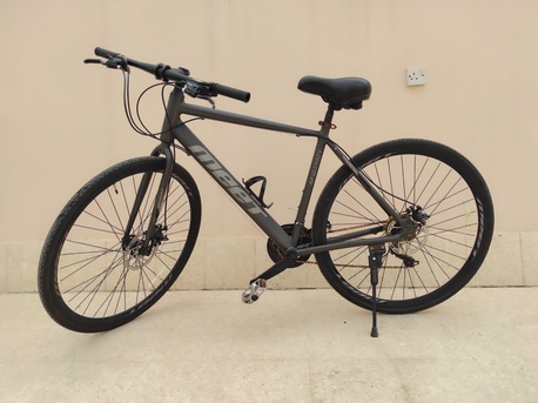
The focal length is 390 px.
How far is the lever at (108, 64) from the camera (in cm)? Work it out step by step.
Opposite edges: (83, 60), (129, 68)
Actual size ≈ 16.2 cm
Size in pixels = √((129 - 83)² + (68 - 60)²) = 47 px
Distance from the camera = focal length × actual size / size in pixels = 390 × 16.2 / 47 = 134.4 cm
